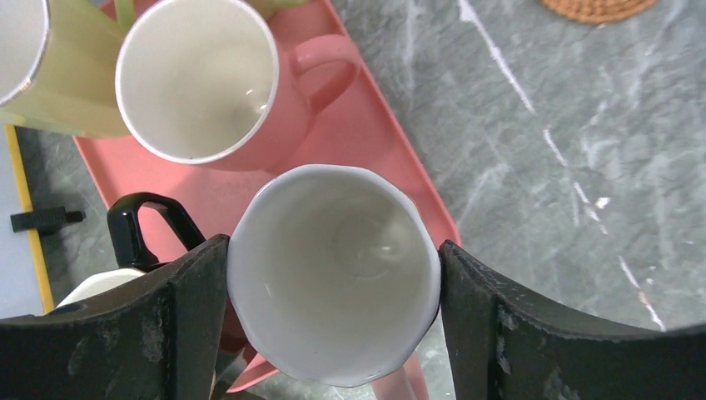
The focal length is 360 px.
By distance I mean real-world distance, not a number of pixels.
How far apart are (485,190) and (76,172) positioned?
0.321 metres

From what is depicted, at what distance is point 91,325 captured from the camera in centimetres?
6.4

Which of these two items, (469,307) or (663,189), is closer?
(469,307)

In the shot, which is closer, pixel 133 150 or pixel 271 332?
pixel 271 332

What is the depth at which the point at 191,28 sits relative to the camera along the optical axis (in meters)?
0.183

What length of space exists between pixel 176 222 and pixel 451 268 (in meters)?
0.157

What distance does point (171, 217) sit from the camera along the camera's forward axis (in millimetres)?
201

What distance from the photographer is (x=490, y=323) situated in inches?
3.53

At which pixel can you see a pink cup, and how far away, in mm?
[333,283], 173 mm

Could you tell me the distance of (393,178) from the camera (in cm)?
25.6

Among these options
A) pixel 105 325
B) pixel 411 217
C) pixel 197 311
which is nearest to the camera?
pixel 105 325

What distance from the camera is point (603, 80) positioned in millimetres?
244

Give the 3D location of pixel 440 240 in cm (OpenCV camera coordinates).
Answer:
(6.2, 2.6, 25.0)

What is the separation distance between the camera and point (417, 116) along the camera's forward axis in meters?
0.258

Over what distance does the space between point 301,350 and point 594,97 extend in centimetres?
25.0

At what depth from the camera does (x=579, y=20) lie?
0.796 feet

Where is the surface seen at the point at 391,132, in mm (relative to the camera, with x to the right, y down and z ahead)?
(28, -49, 256)

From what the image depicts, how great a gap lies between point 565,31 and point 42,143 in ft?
1.351
